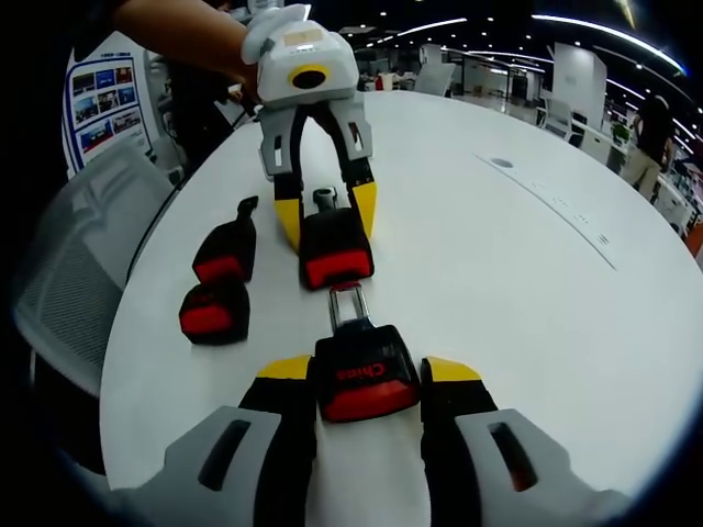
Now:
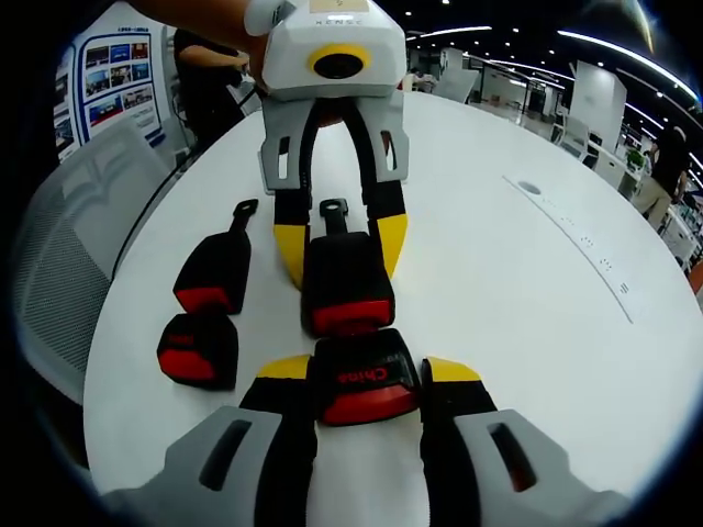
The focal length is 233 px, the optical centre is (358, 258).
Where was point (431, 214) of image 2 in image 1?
[408, 191]
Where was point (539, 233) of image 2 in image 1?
[512, 198]
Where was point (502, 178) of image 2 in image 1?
[476, 157]
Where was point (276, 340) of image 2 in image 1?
[282, 296]
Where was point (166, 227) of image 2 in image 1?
[175, 229]
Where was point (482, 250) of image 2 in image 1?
[455, 214]
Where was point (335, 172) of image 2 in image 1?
[323, 168]
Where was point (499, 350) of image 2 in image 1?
[475, 289]
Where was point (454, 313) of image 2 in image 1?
[431, 262]
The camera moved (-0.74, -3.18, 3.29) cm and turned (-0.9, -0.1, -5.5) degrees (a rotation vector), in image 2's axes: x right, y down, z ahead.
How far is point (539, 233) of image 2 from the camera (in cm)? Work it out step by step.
Same point in image 1: (512, 198)
Lens distortion: too large to triangulate
Depth by eye ≈ 20.8 cm
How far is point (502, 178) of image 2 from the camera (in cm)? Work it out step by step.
Same point in image 1: (476, 157)
Lens distortion: too large to triangulate
Depth by eye ≈ 30.1 cm
